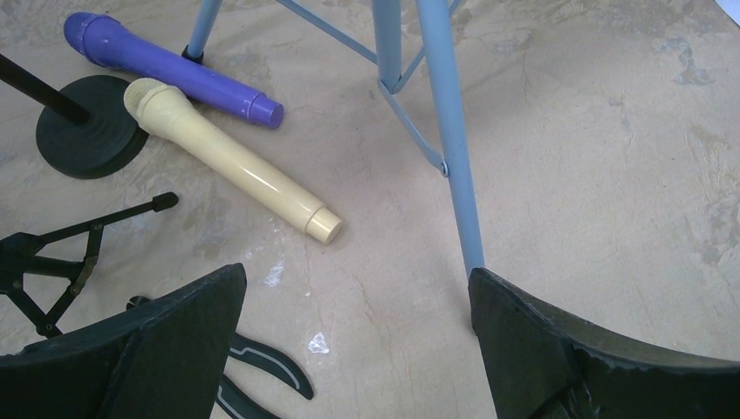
Along the image's vertical axis, the black tripod holder near (22, 244) is displaced from the round-base holder near (88, 148) in this direction: down.
The tan microphone near (161, 108) and the purple microphone near (96, 34) differ in distance from the gripper's fingertips, and the farther object is the purple microphone.
The horizontal direction the black tripod holder near (22, 244) must move in the image to reach the tan microphone near (161, 108) is right.
The gripper lines up with the round-base holder near (88, 148) by moving to the left.
